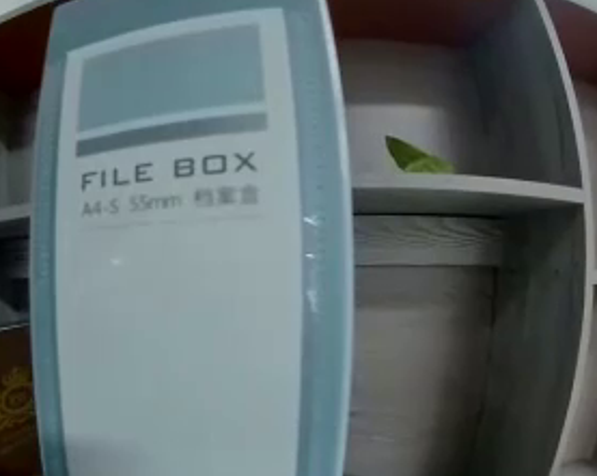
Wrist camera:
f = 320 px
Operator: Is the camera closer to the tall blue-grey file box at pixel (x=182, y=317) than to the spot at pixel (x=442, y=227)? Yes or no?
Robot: yes
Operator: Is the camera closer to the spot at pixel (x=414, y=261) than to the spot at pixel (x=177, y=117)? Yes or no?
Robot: no
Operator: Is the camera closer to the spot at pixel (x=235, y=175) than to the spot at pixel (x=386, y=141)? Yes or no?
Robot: yes
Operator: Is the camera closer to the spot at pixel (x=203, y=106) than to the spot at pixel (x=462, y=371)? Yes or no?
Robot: yes
